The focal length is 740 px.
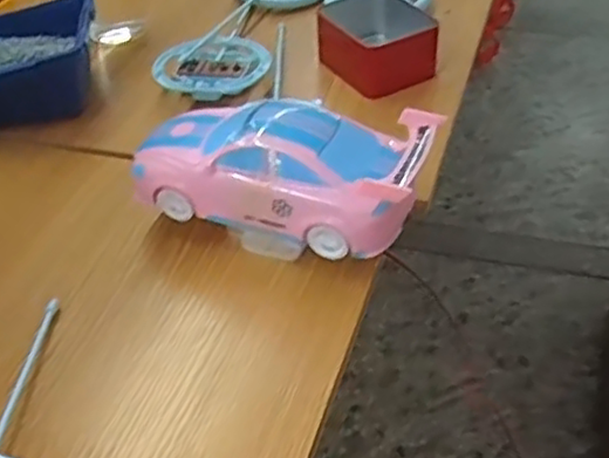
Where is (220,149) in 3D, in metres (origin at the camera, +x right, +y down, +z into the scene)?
(-0.053, -0.049, 0.461)

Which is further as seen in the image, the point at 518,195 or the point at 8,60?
the point at 518,195

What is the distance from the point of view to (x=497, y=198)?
157.2 cm

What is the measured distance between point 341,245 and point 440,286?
998mm

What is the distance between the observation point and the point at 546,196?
62.54 inches

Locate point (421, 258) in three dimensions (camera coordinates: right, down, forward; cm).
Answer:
(22.7, 5.9, 145.9)

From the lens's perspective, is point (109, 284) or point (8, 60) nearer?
point (109, 284)

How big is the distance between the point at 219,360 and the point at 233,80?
10.70 inches

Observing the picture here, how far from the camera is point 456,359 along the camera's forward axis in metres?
1.337

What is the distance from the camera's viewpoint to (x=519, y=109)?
1701mm

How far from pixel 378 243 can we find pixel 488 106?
131.6 centimetres

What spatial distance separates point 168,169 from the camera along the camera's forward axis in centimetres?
47.9

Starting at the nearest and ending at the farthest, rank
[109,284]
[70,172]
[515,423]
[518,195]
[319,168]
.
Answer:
[319,168] < [109,284] < [70,172] < [515,423] < [518,195]

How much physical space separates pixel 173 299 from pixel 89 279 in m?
0.072

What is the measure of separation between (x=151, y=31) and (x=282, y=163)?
1.229 ft

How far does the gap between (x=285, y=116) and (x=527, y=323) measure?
103.0cm

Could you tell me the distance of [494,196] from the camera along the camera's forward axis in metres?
1.570

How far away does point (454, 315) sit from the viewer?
54.03 inches

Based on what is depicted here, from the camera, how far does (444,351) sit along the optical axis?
4.419 feet

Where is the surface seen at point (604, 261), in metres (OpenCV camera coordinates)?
(0.586, 0.066, 1.475)

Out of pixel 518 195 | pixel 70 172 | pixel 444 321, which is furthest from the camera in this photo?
pixel 518 195

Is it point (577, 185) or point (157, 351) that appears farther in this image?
point (577, 185)

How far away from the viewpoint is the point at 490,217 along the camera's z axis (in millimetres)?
1532
